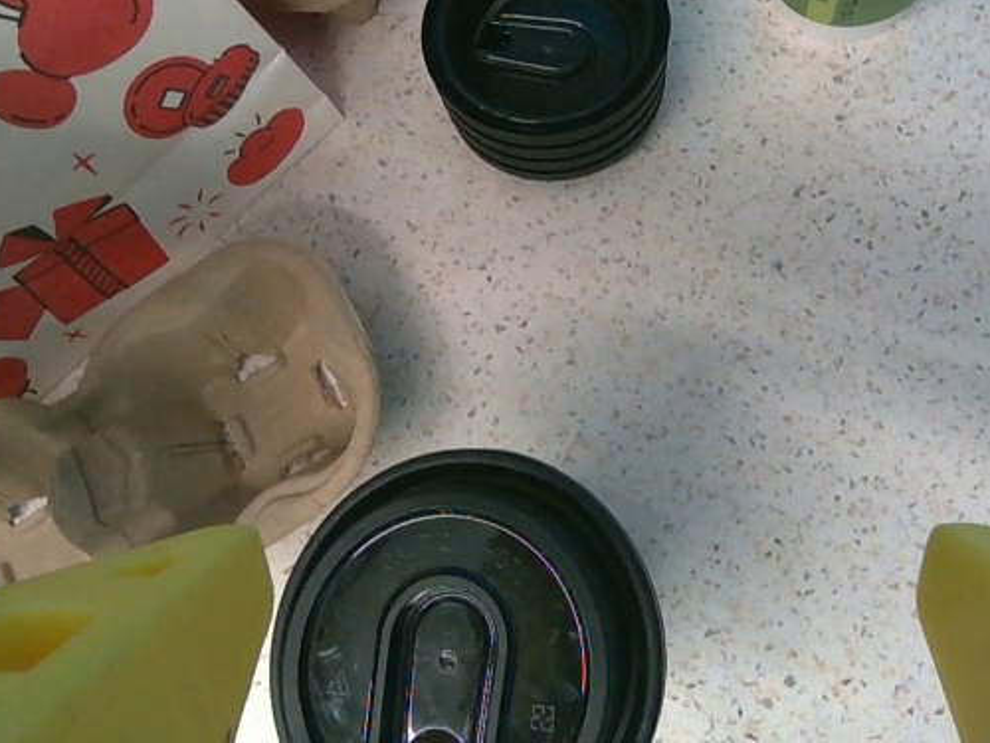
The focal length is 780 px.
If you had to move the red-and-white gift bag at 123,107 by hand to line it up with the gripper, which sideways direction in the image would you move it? Right
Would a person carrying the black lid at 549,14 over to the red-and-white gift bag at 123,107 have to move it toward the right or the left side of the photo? Left
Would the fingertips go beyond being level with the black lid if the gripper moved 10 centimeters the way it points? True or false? False
